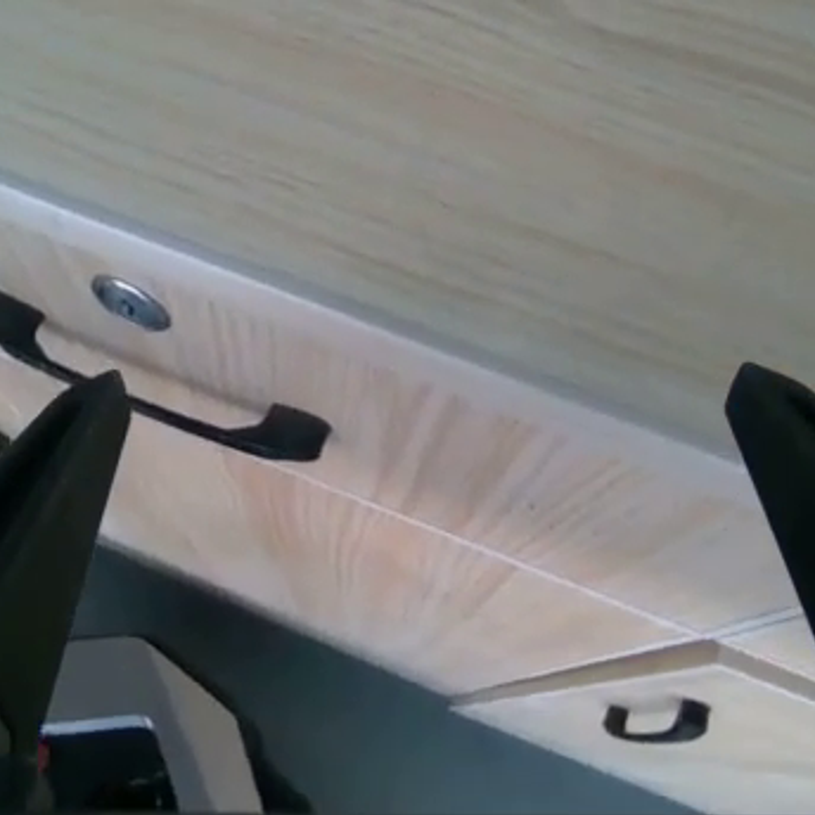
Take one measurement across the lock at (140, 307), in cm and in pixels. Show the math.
Physical size ≈ 2.4 cm
Edge pixels: (90, 283), (169, 322)
Apparent size = √((169 - 90)² + (322 - 283)²) = 88 px
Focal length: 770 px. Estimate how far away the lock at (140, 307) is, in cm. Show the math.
Depth = focal length · physical size / apparent size = 770 · 2.4 / 88 = 21.0 cm
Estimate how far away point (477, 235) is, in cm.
19.6
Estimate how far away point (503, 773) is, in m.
0.978
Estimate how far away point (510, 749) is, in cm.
98.8
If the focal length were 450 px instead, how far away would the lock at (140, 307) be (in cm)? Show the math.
Depth = focal length · physical size / apparent size = 450 · 2.4 / 88 = 12.3 cm
